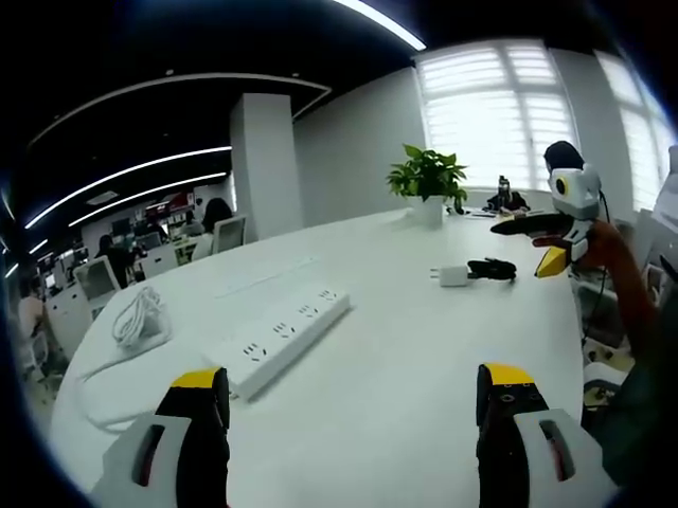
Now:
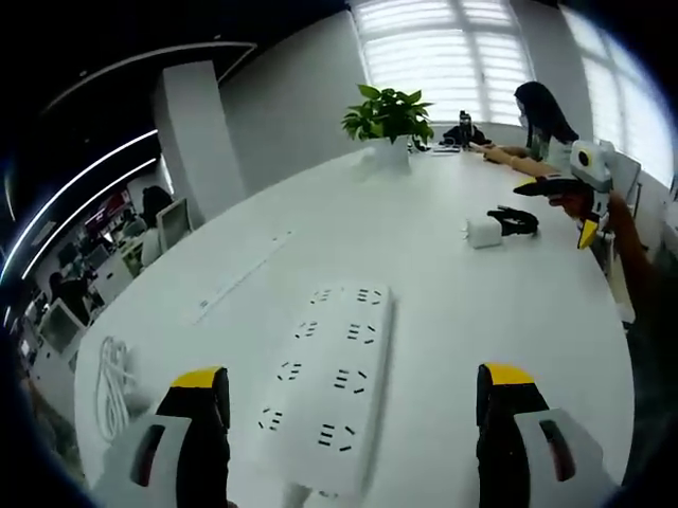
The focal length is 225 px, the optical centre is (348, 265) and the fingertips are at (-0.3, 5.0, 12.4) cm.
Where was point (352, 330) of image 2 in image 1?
[303, 308]
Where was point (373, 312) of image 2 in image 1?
[323, 304]
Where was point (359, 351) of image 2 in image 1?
[299, 319]
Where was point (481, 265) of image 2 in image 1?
[443, 299]
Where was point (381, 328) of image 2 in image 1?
[323, 313]
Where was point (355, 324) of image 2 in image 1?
[307, 305]
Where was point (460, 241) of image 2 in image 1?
[429, 279]
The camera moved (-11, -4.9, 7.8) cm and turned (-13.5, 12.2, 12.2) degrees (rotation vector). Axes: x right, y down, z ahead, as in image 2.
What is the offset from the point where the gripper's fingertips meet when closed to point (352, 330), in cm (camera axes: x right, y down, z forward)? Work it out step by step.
Match in image 1: (303, 308)
Lens distortion: small
Corrected for the turn = (303, 308) rotated by (13.5, -12.2, -12.2) degrees = (257, 270)
Parallax in x = 257 - 352 = -95 px
Pixels from centre = 257 - 348 = -91 px
Depth = (focal length * move right - pixels from centre * move ahead) / parallax = (225 * (-11) - (-91) * 7.8) / (-95) = (-2475 - (-709.8)) / (-95) = -1765.2 / (-95) = 18.6 cm
Right of the camera = (x - centre x) * depth / focal length = (352 - 348) * 18.6 / 225 = 0.3 cm
Down from the camera = (y - centre y) * depth / focal length = (330 - 265) * 18.6 / 225 = 5.4 cm
From the fingertips = (right, down, depth) - fingertips = (0.3, 5.4, 18.6) - (-0.3, 5.0, 12.4) = (0.6, 0.4, 6.2) cm
If I closed now, would that point be between the fingertips? no
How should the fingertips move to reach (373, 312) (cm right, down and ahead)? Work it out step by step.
Match in image 1: (323, 304)
Lens distortion: small
Corrected for the turn = (323, 304) rotated by (13.5, -12.2, -12.2) degrees = (277, 261)
Parallax in x = 277 - 373 = -96 px
Pixels from centre = 277 - 348 = -71 px
Depth = (focal length * move right - pixels from centre * move ahead) / parallax = (225 * (-11) - (-71) * 7.8) / (-96) = (-2475 - (-553.8)) / (-96) = -1921.2 / (-96) = 20.0 cm
Right of the camera = (x - centre x) * depth / focal length = (373 - 348) * 20.0 / 225 = 2.2 cm
Down from the camera = (y - centre y) * depth / focal length = (312 - 265) * 20.0 / 225 = 4.2 cm
From the fingertips = (right, down, depth) - fingertips = (2.2, 4.2, 20.0) - (-0.3, 5.0, 12.4) = (2.5, -0.8, 7.6) cm
If I closed now, would that point be between the fingertips? no
